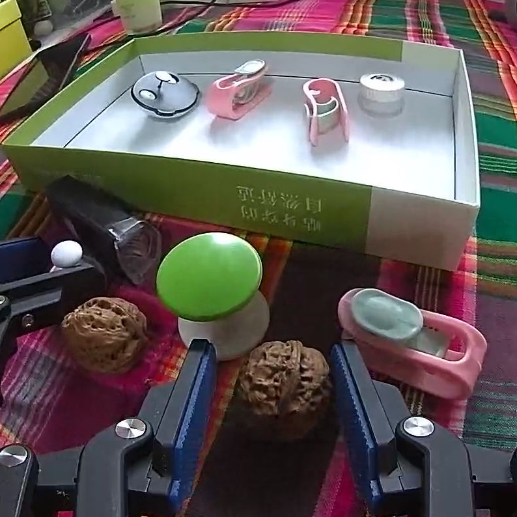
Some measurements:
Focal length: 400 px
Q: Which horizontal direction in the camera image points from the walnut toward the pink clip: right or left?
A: right
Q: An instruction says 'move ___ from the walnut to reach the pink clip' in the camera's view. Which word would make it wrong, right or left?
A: left
